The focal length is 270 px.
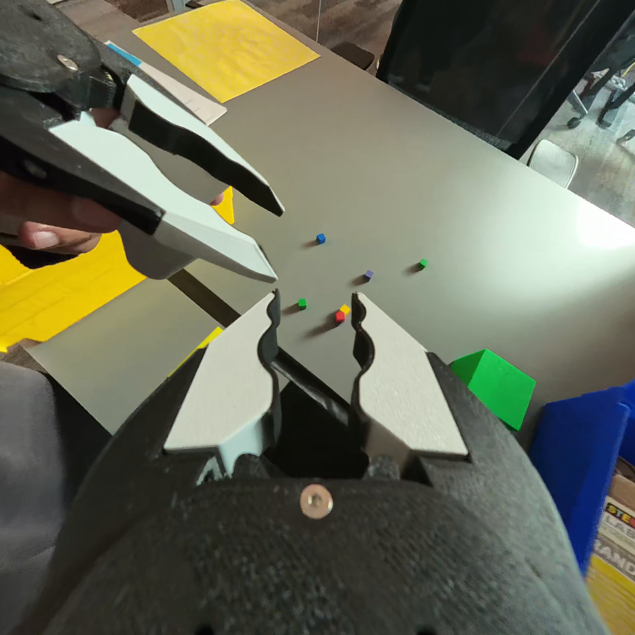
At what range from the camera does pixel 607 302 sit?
16.26 inches

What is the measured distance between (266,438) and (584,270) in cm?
58.4

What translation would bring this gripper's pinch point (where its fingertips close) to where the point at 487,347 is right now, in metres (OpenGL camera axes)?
(0.231, -0.055, -0.209)

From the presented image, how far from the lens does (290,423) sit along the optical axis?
0.978ft

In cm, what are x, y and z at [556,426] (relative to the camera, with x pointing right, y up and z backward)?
(26.9, -12.3, -30.1)

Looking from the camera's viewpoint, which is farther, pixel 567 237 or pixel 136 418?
pixel 567 237

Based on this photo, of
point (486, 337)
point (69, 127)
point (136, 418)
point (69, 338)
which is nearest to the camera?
point (136, 418)

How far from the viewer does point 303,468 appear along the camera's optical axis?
0.283 meters

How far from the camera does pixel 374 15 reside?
216.8 centimetres

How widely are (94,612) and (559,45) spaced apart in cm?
100.8

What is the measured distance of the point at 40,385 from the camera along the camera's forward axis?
10.95 inches

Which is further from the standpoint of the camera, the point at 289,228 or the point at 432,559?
the point at 289,228

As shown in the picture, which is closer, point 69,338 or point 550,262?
point 69,338

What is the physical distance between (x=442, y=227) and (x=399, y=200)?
83 mm

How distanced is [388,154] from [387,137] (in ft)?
0.147

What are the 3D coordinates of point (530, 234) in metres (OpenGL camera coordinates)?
(0.360, 0.140, -0.449)

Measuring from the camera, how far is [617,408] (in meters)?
0.247

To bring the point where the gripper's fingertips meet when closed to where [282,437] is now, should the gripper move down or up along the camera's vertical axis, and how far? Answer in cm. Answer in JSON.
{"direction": "down", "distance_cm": 14.6}

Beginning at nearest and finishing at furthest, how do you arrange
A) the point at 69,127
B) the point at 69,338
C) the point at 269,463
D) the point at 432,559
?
the point at 432,559 → the point at 69,127 → the point at 269,463 → the point at 69,338

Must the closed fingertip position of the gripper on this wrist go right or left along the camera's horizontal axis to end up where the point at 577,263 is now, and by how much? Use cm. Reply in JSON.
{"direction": "right", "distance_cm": 42.6}

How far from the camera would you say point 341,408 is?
0.311m

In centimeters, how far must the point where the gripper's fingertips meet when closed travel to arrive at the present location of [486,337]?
32.0

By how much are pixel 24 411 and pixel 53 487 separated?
0.073m

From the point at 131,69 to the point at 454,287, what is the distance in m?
0.400

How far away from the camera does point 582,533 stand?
205mm

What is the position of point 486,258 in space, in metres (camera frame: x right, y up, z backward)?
(0.266, 0.093, -0.419)

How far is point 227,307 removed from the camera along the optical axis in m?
0.340
